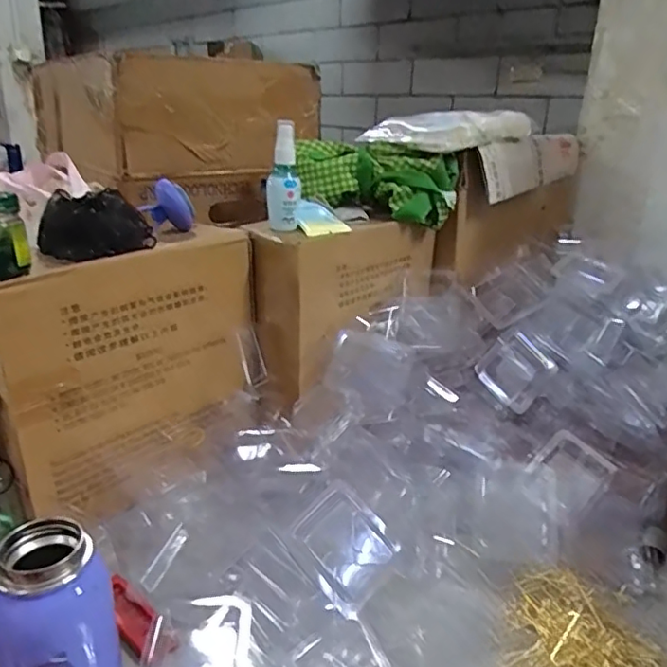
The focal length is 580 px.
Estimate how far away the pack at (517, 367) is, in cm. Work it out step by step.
Edges: (538, 337), (491, 394)
True span ≈ 8.9 cm
Span in pixels = √((538 − 491)² + (394 − 337)²) = 74 px
Depth = focal length × true span ÷ span in pixels = 580 × 8.9 ÷ 74 = 69.8 cm
